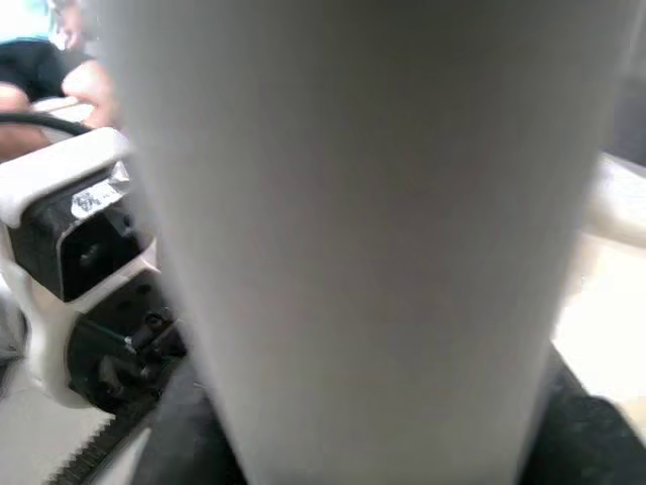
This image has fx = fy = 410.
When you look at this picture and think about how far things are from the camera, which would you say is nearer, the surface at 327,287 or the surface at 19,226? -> The surface at 327,287, I think.
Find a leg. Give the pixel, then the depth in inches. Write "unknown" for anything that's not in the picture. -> 354,232, 1.7 inches
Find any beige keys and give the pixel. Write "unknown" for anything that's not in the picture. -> unknown
